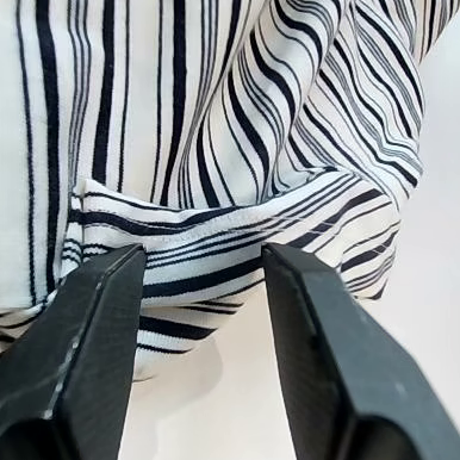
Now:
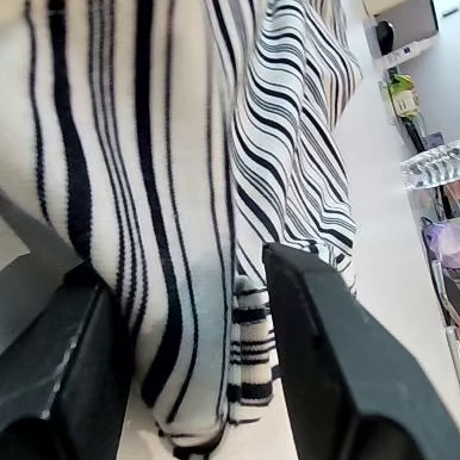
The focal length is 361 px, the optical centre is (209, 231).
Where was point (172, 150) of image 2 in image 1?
moved
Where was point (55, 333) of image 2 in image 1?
on the gripper
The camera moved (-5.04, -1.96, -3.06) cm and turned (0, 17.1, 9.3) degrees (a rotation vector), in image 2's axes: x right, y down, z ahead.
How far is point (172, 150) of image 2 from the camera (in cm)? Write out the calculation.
Same point in image 1: it moved, so can't triangulate
Depth by eye ≈ 7.8 cm
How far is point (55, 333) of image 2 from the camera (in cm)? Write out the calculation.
Same point in image 1: it moves with the camera, so can't triangulate
Depth by eye ≈ 6.3 cm
